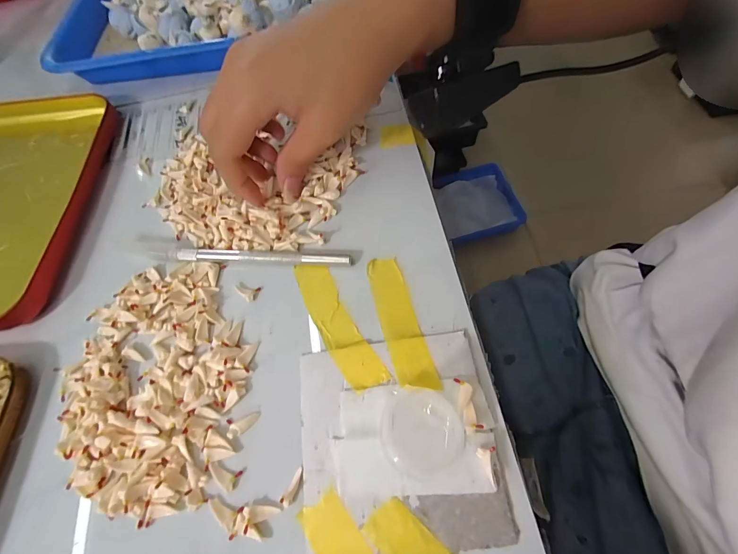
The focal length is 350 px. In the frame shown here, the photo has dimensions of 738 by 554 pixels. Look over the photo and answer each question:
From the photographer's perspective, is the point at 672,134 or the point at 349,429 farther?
the point at 672,134

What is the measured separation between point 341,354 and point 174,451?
95 millimetres

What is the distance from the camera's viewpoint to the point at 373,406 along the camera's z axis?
0.169 m

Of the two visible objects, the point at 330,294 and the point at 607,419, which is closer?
the point at 330,294

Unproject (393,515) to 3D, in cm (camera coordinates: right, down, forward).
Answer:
(1.1, 10.3, 15.1)

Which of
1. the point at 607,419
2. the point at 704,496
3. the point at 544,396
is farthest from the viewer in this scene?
the point at 544,396

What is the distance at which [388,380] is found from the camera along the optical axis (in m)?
0.175

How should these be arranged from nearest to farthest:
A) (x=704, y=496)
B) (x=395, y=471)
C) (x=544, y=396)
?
(x=395, y=471), (x=704, y=496), (x=544, y=396)

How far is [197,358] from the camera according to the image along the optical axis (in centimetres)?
19.2

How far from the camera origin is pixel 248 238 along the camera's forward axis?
0.215m

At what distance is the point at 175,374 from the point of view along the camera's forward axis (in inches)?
7.37

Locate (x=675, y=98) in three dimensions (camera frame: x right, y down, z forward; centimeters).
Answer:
(101.2, -58.9, 114.2)

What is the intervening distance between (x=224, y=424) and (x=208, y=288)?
0.262 feet

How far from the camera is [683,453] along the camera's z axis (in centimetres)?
23.3

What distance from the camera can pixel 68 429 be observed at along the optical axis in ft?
0.593

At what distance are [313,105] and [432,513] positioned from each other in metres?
0.203

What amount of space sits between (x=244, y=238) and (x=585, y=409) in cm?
30.6

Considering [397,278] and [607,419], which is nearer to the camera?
[397,278]

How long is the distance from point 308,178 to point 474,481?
199 millimetres

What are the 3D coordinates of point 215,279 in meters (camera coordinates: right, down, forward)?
(-0.095, 0.001, 0.215)

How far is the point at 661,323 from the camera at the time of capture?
0.258 meters

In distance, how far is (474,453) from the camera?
0.157 m

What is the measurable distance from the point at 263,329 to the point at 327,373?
1.86 inches
